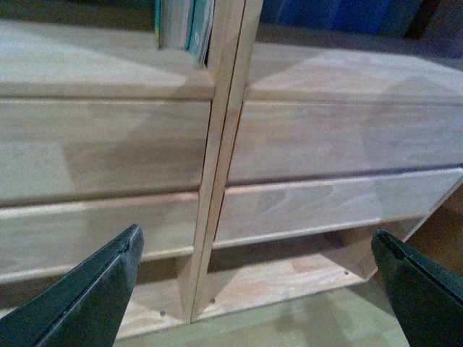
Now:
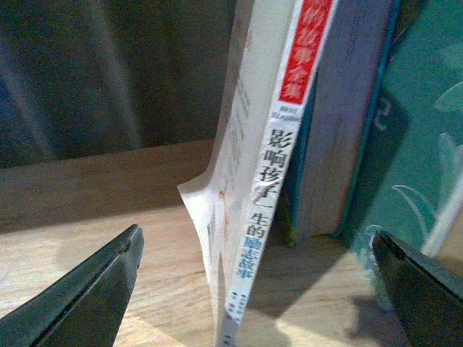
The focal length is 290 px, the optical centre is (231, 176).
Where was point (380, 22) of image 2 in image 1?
out of view
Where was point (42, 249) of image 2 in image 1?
out of view
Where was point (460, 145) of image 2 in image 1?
out of view
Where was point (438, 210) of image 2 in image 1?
out of view
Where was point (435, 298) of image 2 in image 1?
on the gripper
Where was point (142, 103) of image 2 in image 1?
out of view
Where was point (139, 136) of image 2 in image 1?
out of view
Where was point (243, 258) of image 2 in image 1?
out of view
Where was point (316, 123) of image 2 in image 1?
out of view
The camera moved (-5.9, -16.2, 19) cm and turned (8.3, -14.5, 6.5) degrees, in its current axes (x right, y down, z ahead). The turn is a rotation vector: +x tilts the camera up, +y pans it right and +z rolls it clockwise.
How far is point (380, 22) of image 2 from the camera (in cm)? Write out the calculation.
Same point in image 1: out of view, so can't triangulate
Estimated depth ~ 13.6 cm
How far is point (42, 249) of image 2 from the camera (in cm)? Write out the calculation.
Same point in image 1: out of view, so can't triangulate
Estimated depth ~ 25.1 cm
